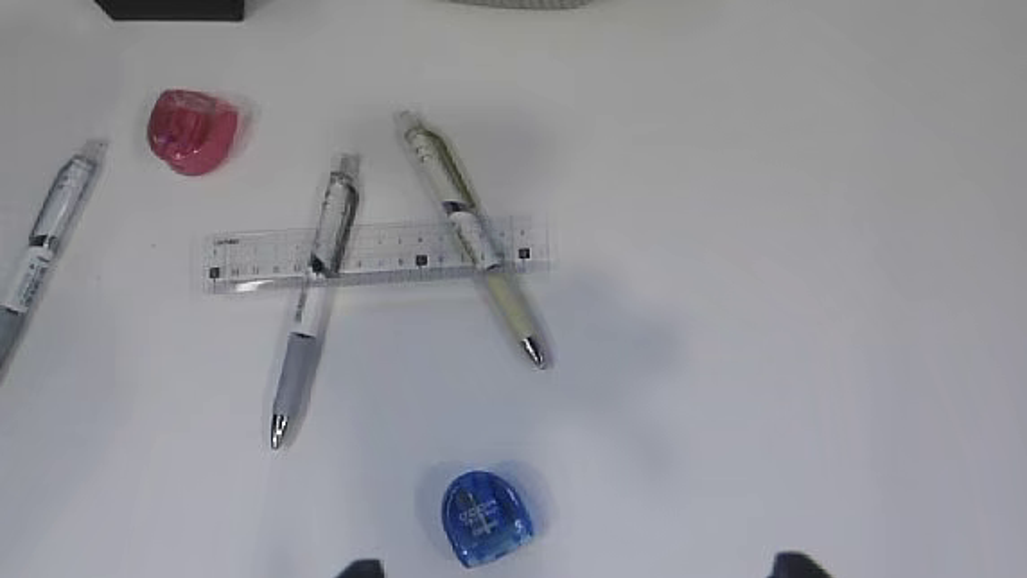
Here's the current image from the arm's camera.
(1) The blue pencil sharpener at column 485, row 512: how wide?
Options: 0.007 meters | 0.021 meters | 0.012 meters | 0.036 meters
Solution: 0.036 meters
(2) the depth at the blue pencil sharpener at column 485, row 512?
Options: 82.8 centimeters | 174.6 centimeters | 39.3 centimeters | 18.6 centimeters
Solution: 39.3 centimeters
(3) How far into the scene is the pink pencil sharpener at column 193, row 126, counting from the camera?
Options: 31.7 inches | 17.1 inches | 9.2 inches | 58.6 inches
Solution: 17.1 inches
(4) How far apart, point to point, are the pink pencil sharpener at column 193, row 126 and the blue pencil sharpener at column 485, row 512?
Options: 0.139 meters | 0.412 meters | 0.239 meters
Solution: 0.239 meters
